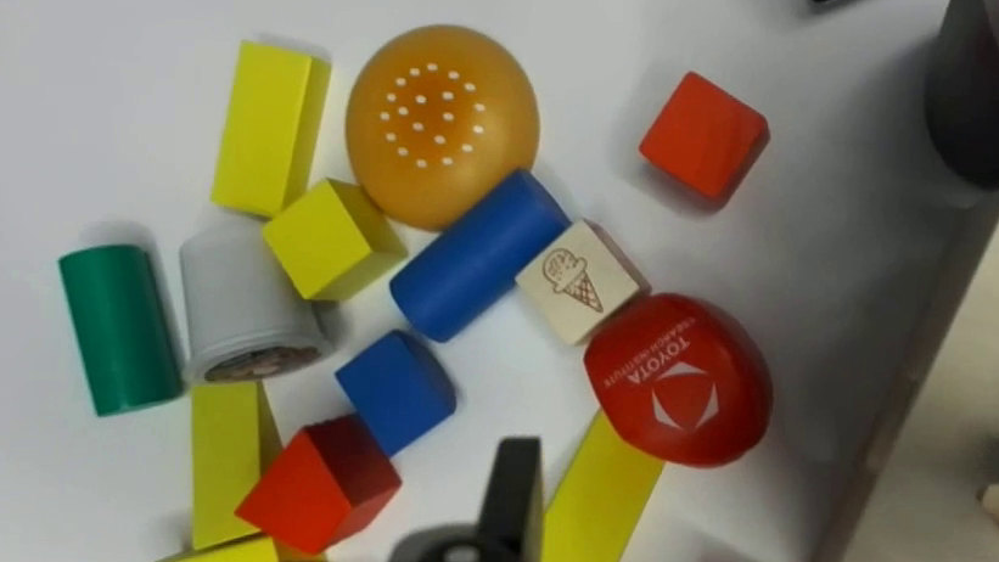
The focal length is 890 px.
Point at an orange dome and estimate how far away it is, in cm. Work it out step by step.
Pixel: (443, 104)
Endpoints: (356, 177), (518, 62)
Apparent size = sqrt((518 - 356)**2 + (177 - 62)**2) = 199 px
True size ~ 6.8 cm
Depth = focal length * true size / apparent size = 890 * 6.8 / 199 = 30.4 cm
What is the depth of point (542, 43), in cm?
30.5
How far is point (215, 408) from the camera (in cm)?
33.0
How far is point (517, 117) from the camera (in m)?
0.298
